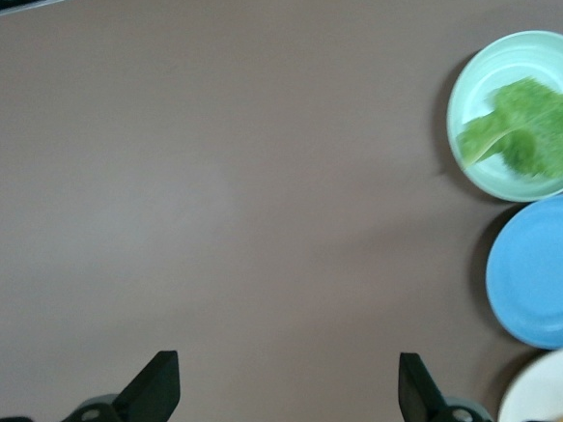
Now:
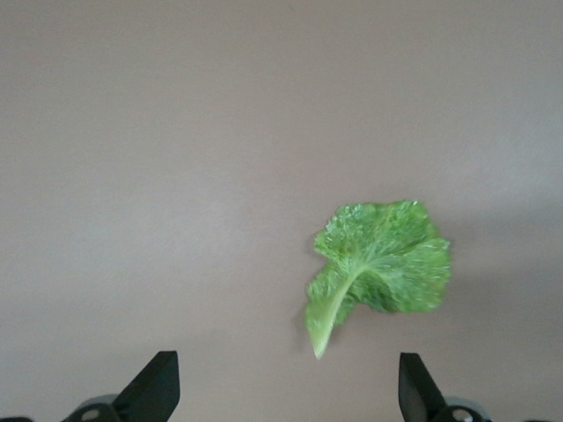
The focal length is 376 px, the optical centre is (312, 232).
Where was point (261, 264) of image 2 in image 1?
[171, 280]
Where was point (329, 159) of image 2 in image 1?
[215, 194]
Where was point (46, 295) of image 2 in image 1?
[3, 318]
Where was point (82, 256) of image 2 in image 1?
[28, 286]
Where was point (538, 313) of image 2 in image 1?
[388, 299]
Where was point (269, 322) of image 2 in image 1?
[183, 323]
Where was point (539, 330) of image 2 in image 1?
[389, 311]
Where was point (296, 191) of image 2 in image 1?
[192, 221]
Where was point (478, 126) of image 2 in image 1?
[331, 157]
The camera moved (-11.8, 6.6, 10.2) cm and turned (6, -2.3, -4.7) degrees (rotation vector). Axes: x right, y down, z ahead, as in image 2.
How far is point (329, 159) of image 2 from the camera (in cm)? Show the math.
In image 1: (215, 194)
Lens distortion: small
With the camera's turn undone = (215, 194) rotated by (-6, 2.3, 4.7) degrees = (233, 227)
Disparity in x = 233 - 329 = -96 px
Pixels from centre = 233 - 312 = -79 px
Depth = (focal length * move right - pixels from centre * move ahead) / disparity = (376 * (-11.8) - (-79) * 10.2) / (-96) = (-4436.8 - (-805.8)) / (-96) = -3631 / (-96) = 37.8 cm
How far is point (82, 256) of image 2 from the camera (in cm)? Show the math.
In image 1: (28, 286)
Lens distortion: small
With the camera's turn undone = (28, 286) rotated by (-6, 2.3, 4.7) degrees = (41, 302)
Disparity in y = 302 - 256 = 46 px
Pixels from centre = 302 - 232 = 70 px
Depth = (focal length * move down - pixels from centre * move ahead) / disparity = (376 * 6.6 - 70 * 10.2) / 46 = (2481.6 - 714) / 46 = 1767.6 / 46 = 38.4 cm
